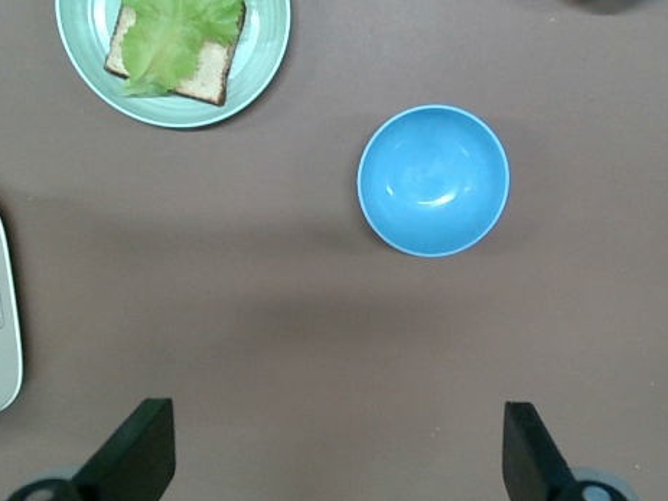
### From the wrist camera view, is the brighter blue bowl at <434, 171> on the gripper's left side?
no

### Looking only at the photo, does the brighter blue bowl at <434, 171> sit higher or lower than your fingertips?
higher

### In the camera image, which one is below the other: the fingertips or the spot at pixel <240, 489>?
the spot at pixel <240, 489>

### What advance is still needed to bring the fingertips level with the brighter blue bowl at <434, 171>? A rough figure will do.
37 centimetres

